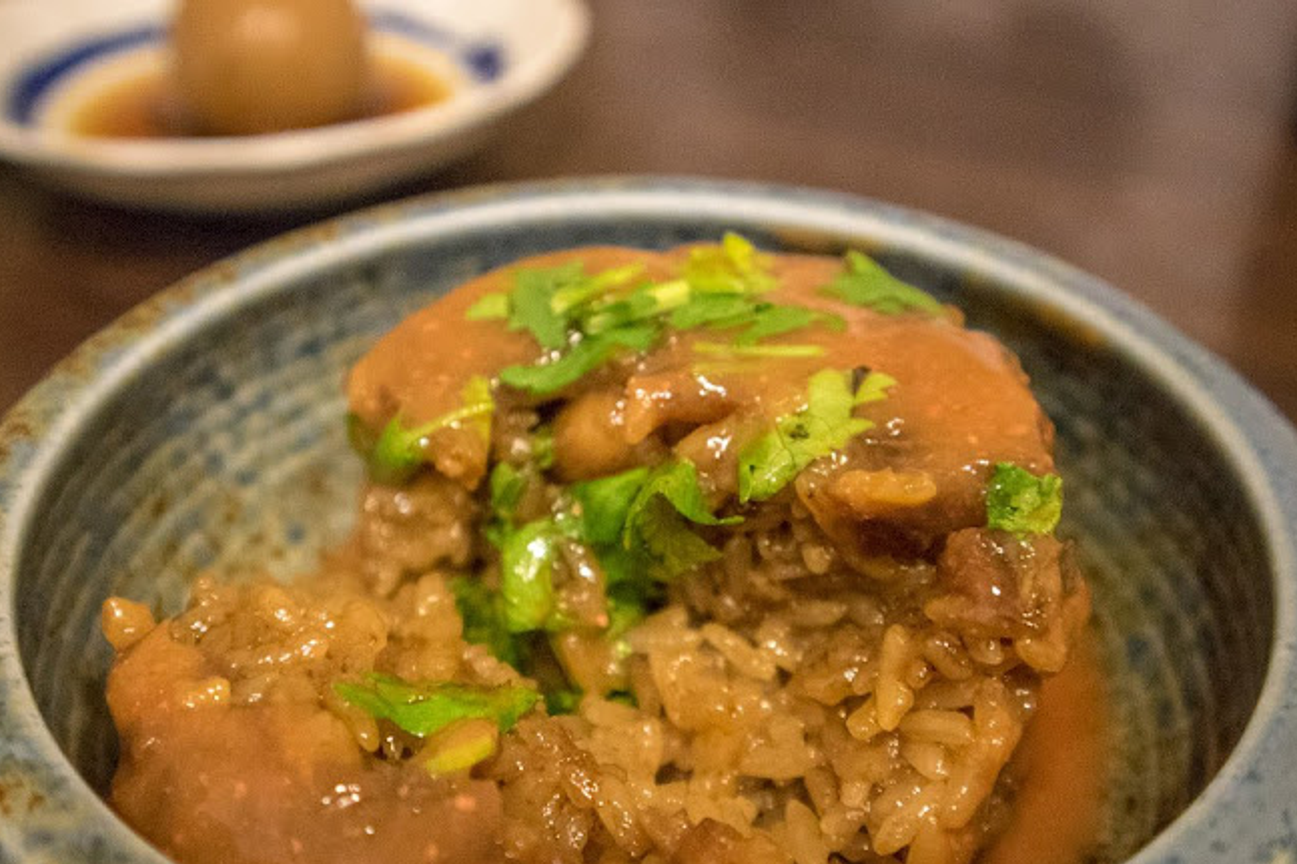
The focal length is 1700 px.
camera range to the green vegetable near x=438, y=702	159 mm
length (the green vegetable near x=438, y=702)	18 mm
